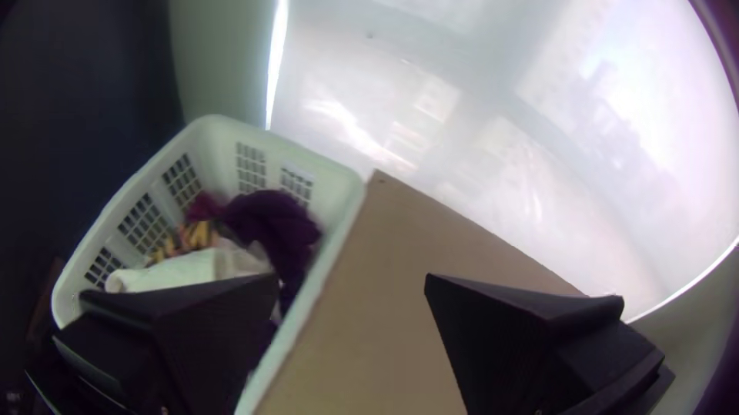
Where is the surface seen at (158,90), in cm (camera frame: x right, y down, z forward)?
(-81.1, -51.7, 81.1)

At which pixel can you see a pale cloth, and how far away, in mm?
(185, 270), 331 mm

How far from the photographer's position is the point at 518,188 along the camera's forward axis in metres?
0.65

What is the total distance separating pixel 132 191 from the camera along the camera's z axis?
380mm

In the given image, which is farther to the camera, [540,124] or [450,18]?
[540,124]

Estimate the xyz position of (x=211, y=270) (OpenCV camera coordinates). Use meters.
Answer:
(-0.201, 0.084, 0.338)

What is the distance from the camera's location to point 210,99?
0.89m

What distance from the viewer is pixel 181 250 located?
0.38 metres

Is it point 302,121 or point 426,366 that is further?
point 302,121

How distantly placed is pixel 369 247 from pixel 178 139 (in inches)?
17.59

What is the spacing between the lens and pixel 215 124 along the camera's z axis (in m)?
0.51

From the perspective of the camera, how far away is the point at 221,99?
2.856ft

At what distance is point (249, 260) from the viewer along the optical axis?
15.71 inches

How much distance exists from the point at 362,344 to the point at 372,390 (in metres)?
0.07

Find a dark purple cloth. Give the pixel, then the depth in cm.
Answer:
(278,227), 53.1 cm

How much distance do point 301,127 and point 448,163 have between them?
0.47 meters

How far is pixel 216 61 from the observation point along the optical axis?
2.413 feet

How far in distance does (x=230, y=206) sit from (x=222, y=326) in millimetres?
589

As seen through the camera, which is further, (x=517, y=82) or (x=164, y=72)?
(x=164, y=72)
